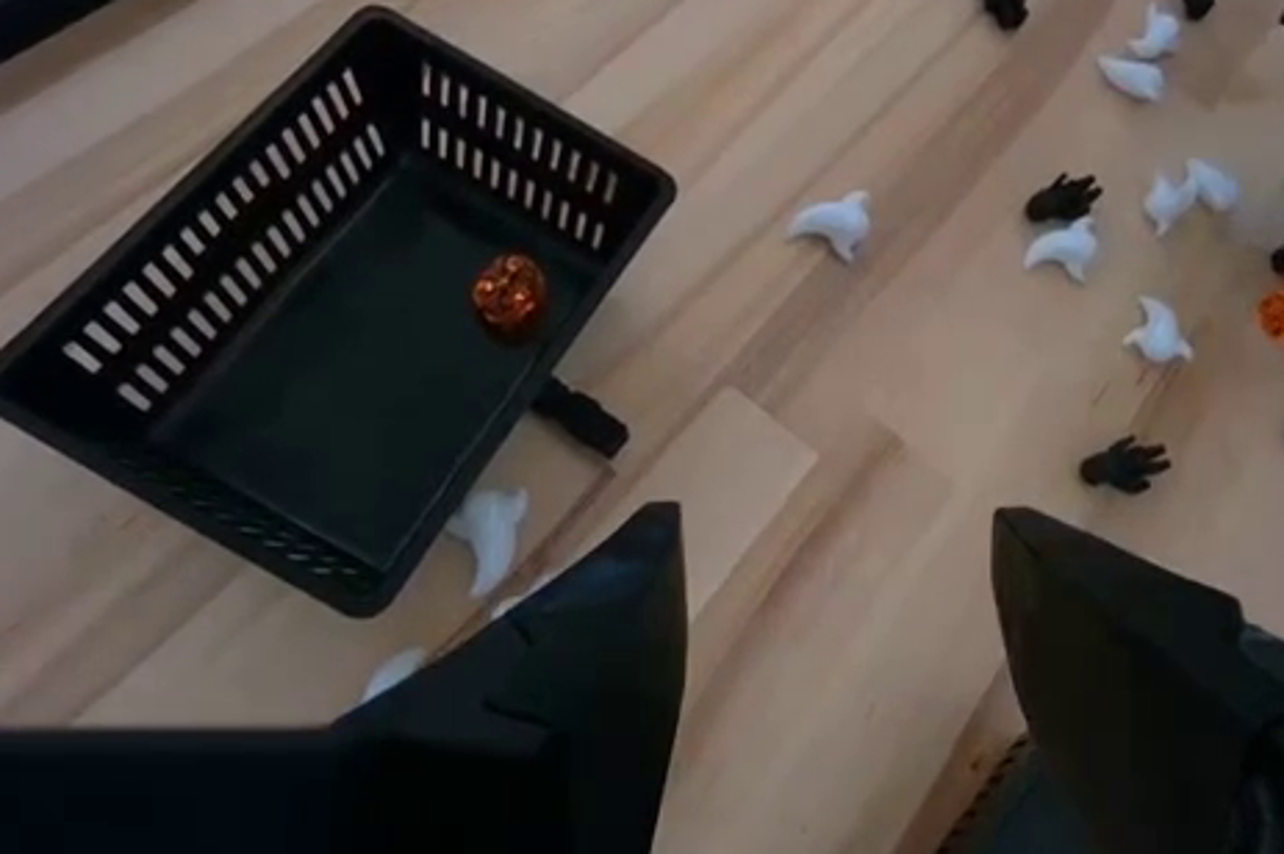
Please work out how wide the orange rounded decoration near x=511, y=281 is. (in cm) Reply in plain English.
Answer:
About 2.4 centimeters, judging by the image.
Which of these is closer to the viewer: the white ghost near x=838, y=220 or the orange rounded decoration near x=511, y=281? Reply in plain English.
Answer:
It looks like the orange rounded decoration is nearer.
